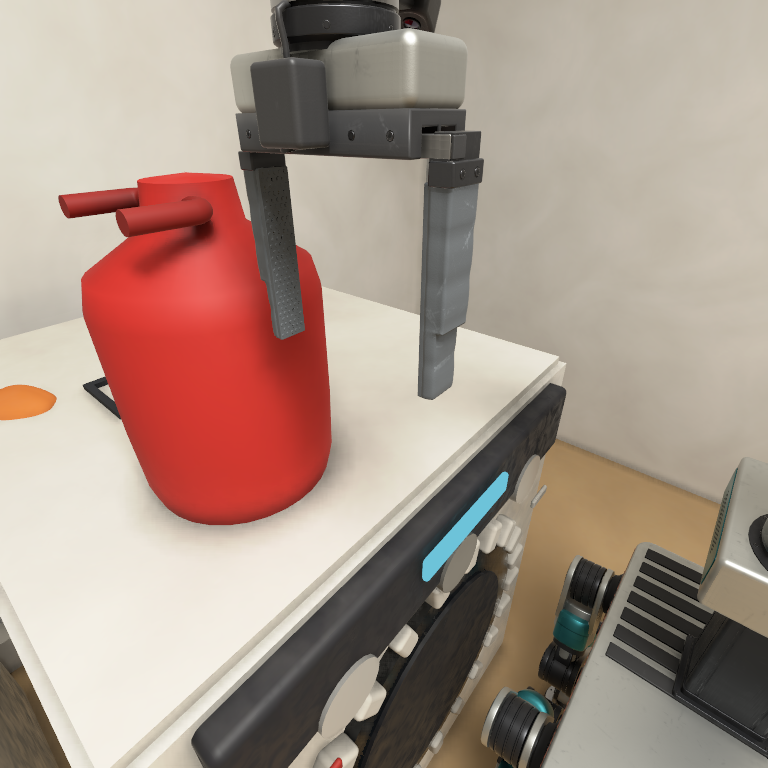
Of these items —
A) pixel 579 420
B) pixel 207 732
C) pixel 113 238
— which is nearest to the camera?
pixel 207 732

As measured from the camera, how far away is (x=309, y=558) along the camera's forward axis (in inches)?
18.28

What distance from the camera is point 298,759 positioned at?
52.0cm

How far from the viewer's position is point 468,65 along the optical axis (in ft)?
5.838

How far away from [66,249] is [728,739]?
1.608m

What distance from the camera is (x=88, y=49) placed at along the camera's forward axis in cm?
101.9

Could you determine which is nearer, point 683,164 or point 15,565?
point 15,565

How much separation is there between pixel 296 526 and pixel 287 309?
270 mm

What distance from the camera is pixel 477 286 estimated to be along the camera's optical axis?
214.8 cm

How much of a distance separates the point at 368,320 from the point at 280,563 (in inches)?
25.39

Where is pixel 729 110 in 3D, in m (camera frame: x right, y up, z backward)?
(1.042, 0.825, -1.351)

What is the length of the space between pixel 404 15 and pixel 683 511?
6.758 ft

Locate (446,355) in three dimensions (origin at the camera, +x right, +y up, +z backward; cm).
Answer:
(3.7, 1.7, -26.2)

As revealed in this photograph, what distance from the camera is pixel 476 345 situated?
896mm

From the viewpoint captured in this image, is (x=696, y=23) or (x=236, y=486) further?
(x=696, y=23)

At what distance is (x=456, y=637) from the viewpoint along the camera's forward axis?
795mm

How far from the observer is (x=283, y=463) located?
0.482 m

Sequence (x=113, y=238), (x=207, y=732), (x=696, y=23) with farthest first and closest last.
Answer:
(x=696, y=23)
(x=113, y=238)
(x=207, y=732)

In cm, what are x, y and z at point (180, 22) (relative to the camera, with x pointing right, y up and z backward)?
(-51.8, 92.0, -113.9)

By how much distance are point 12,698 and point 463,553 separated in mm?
1184

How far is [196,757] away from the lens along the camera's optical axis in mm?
369

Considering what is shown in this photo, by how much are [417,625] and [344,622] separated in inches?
9.60

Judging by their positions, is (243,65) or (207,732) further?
(207,732)
